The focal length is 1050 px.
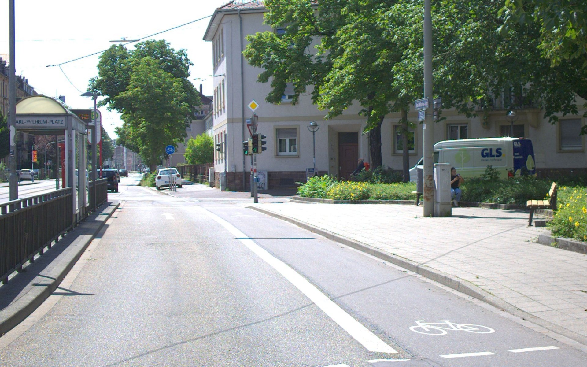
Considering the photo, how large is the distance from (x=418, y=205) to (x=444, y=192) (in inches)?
179

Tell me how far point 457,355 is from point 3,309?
14.9 feet

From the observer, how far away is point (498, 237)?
19289mm

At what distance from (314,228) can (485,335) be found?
15.9 metres

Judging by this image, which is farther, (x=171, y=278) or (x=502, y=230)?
(x=502, y=230)

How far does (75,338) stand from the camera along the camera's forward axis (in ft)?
30.9

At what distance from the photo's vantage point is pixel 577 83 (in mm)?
33946

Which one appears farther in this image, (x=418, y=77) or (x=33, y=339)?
(x=418, y=77)

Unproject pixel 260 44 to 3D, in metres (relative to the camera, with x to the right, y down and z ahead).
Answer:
(-1.59, -6.79, 52.94)

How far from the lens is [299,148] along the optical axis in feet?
195

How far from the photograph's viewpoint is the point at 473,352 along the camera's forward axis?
901 centimetres

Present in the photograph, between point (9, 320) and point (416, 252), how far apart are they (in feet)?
29.3

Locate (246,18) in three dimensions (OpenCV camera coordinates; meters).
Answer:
(-2.59, -9.10, 59.69)

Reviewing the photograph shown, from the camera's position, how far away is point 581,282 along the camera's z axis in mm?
13012

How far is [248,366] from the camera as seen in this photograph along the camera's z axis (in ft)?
27.4

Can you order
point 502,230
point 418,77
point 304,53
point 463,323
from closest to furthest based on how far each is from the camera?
point 463,323, point 502,230, point 418,77, point 304,53

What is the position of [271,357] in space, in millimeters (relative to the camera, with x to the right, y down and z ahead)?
(-167, 1487, 8825)

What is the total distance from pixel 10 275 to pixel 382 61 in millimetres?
28448

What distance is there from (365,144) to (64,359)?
50518 mm

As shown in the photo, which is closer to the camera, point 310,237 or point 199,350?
point 199,350

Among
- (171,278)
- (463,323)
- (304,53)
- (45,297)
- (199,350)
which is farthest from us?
(304,53)

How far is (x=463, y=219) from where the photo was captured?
24.8 m

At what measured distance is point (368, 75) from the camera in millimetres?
40075
